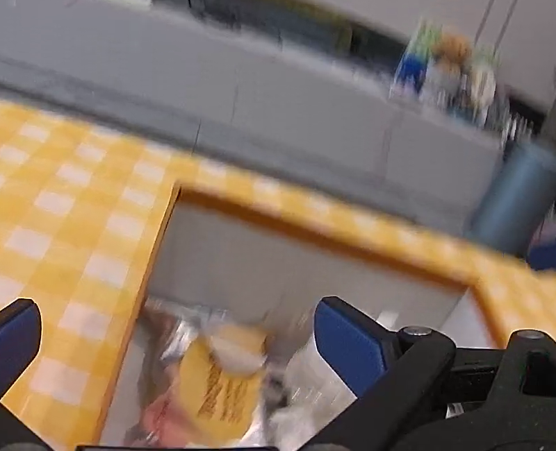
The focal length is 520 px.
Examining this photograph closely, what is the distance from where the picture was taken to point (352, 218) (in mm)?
606

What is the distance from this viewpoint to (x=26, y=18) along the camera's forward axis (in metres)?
1.494

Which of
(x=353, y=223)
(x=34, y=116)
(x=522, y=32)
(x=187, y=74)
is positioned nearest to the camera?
(x=34, y=116)

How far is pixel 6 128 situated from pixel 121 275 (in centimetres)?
23.4

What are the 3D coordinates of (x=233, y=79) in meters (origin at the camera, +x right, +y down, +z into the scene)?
(-0.138, -0.480, 1.659)

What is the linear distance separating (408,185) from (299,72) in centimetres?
59.1

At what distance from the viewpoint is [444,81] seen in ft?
5.954

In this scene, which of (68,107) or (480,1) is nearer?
(68,107)

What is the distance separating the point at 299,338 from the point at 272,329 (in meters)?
0.021

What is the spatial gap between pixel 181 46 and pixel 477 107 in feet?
3.743

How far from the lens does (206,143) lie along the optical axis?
160.9 centimetres

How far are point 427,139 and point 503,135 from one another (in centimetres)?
38.7

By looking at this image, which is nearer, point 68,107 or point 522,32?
point 68,107

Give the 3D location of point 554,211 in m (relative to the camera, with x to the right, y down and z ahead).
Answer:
(1.132, -0.032, 1.897)

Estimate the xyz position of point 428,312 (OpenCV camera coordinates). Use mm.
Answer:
(105, 60, 345)

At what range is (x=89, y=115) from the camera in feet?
4.856

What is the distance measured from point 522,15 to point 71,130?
6.312ft

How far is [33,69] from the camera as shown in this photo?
1.586 m

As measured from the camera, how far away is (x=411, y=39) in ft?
6.085

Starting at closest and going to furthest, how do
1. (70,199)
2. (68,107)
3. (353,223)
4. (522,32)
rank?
1. (70,199)
2. (353,223)
3. (68,107)
4. (522,32)

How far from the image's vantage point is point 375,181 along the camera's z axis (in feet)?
6.143

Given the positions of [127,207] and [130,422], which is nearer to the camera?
[130,422]

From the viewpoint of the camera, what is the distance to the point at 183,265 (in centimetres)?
32.3
